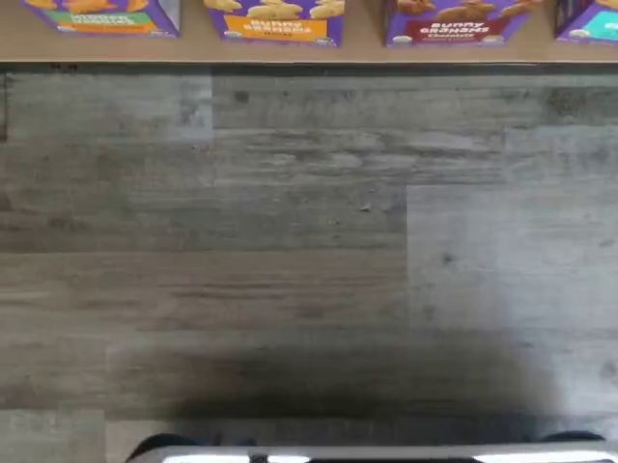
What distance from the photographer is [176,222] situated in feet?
2.450

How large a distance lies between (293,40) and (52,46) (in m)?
0.278

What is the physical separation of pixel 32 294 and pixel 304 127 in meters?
0.408

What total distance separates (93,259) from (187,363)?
17.9cm

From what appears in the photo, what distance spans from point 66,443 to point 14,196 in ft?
1.054

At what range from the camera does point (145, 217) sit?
747 millimetres

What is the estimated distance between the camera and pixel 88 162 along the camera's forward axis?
748mm

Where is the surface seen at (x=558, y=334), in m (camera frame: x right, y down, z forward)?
(0.306, 0.117, 0.744)

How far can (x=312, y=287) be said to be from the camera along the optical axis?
74.5cm

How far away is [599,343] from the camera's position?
743mm

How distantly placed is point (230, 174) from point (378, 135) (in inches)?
7.72

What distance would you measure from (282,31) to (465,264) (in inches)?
14.22

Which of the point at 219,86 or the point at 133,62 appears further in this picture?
the point at 219,86

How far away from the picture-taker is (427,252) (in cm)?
74.5

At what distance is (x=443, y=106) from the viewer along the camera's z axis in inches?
29.42

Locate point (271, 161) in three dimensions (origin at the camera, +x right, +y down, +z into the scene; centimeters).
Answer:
(-5.9, -10.4, 74.7)

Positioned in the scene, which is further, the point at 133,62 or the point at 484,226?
the point at 484,226

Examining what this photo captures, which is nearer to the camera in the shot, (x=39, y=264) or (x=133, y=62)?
(x=133, y=62)

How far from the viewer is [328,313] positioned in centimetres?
74.5

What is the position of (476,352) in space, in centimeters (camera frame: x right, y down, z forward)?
(20.3, 14.1, 74.4)

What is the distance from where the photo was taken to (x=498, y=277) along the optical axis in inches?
29.30
